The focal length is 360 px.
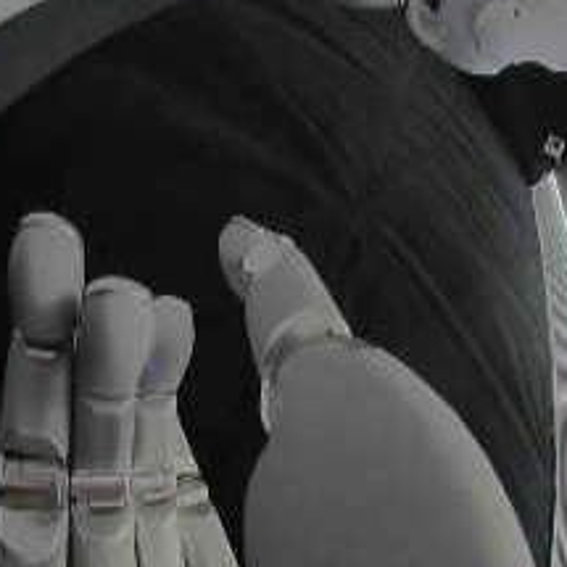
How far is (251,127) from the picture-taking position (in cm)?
98.5

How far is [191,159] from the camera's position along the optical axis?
32.51 inches

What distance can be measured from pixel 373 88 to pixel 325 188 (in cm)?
67.2

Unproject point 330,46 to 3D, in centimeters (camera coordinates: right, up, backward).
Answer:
(20.3, 80.0, -142.1)

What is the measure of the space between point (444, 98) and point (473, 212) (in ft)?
2.163

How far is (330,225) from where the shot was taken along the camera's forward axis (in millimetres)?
1039

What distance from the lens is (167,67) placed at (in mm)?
885

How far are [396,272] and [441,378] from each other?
32.7 cm

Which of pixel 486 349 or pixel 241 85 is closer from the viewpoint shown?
pixel 241 85

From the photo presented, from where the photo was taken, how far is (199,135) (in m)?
0.866

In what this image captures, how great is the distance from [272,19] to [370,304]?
91.6 cm

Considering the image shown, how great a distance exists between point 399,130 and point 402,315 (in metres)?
0.736

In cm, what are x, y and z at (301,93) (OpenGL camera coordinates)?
(6.7, 51.4, -117.7)

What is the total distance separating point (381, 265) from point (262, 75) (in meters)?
0.600

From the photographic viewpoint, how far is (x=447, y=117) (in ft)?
6.318

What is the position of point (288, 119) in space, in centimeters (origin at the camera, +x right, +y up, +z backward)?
(2.0, 40.4, -108.7)

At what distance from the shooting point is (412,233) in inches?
50.89

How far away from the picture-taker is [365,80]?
1480 millimetres

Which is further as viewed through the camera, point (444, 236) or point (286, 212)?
point (444, 236)

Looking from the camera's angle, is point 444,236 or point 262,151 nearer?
point 262,151

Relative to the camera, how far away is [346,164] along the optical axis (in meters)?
1.182
